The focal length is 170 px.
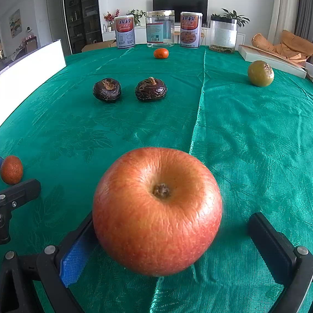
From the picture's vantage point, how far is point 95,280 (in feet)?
0.27

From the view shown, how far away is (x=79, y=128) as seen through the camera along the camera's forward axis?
0.19 m

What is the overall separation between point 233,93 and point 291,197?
0.17 m

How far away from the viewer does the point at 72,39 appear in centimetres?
244.8

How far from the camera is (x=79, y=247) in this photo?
0.228ft

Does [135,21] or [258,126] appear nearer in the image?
[258,126]

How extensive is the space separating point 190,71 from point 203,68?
32 mm

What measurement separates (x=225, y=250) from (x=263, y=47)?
209.8 cm

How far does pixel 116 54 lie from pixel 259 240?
0.53 metres

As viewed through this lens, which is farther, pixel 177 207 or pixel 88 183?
pixel 88 183

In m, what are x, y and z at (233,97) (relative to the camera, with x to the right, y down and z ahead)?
(0.108, -0.086, 0.214)

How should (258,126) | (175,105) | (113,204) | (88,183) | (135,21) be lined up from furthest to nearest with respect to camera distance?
(135,21) > (175,105) > (258,126) > (88,183) > (113,204)

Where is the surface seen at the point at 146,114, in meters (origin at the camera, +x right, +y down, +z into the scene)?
(-0.012, -0.049, 0.193)

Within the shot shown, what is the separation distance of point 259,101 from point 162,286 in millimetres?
252

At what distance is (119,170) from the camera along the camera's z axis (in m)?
0.07

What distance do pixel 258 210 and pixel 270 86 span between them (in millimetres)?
266

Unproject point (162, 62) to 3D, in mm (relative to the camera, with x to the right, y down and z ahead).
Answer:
(8, -203, 327)

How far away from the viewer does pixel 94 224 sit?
7.0 cm

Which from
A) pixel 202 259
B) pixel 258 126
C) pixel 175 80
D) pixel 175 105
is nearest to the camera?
pixel 202 259

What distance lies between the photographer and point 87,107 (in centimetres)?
22.2

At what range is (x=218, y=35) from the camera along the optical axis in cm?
37.1

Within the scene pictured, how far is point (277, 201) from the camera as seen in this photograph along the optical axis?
0.11 metres

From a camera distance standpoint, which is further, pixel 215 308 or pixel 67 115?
pixel 67 115
